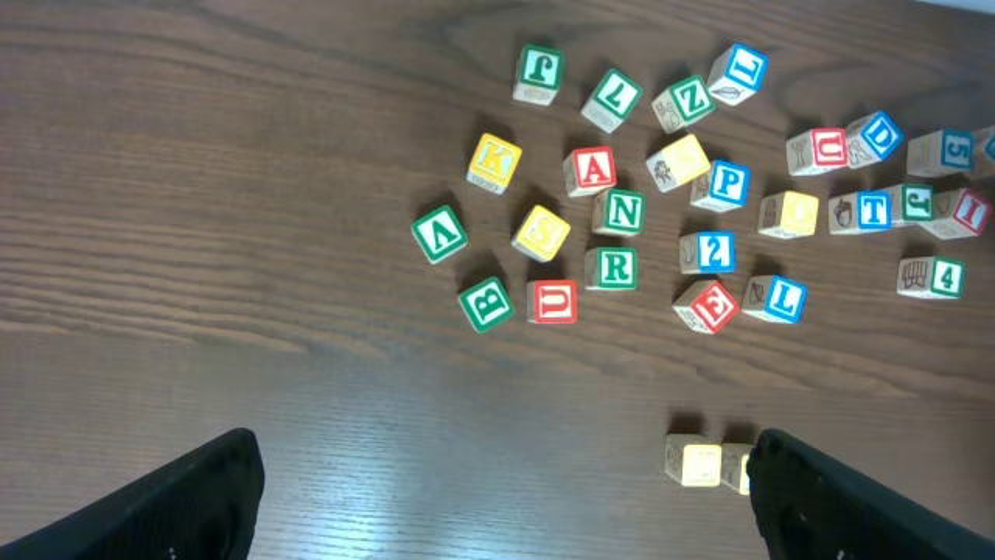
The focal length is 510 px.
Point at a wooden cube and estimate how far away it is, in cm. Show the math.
Pixel: (706, 305)
Edges: (687, 325), (724, 289)
Apparent size = sqrt((724 - 687)^2 + (325 - 289)^2) = 52 px
True size: about 3.8 cm
Depth = focal length * true size / apparent size = 510 * 3.8 / 52 = 37.3 cm
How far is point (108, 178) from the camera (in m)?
0.351
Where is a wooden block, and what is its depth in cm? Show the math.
Pixel: (540, 61)
Edges: (533, 103), (544, 47)
Apparent size = sqrt((544 - 533)^2 + (103 - 47)^2) = 57 px
True size: about 4.0 cm
Depth = focal length * true size / apparent size = 510 * 4.0 / 57 = 35.8 cm
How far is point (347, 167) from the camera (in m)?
0.374
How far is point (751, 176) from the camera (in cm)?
41.8
